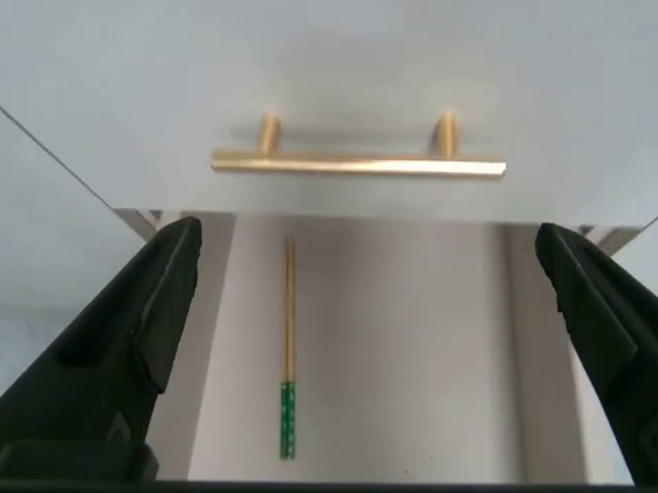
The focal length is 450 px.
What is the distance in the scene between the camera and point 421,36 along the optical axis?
0.168 meters

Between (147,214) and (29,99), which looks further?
(147,214)

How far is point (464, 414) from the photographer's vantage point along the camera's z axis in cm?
47.4

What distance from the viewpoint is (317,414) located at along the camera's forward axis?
491 millimetres

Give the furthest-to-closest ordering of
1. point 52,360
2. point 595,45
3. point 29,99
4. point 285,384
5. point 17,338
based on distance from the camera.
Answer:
point 17,338
point 285,384
point 29,99
point 595,45
point 52,360

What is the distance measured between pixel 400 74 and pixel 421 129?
0.127 ft

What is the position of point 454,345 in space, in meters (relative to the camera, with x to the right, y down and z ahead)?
(0.142, 0.112, 0.501)

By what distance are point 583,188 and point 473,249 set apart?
0.286 metres

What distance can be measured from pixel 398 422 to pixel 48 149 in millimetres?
404

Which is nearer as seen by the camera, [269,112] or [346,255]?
[269,112]

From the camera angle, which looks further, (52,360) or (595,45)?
(595,45)

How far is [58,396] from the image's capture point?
0.074 meters

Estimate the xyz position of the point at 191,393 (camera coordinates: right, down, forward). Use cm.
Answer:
(-13.8, 14.9, 45.4)

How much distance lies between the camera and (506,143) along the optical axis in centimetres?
22.3

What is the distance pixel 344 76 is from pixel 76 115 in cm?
14.6

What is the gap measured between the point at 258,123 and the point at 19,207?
239 mm

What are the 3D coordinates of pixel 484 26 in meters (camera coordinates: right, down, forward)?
(0.057, -0.080, 0.161)

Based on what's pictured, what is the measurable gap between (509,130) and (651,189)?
10.5cm

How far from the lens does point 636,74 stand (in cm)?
17.5

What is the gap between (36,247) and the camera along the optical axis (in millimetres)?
429

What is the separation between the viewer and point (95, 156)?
0.271m

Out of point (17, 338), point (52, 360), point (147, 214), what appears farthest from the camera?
point (17, 338)

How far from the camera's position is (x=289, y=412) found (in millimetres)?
490
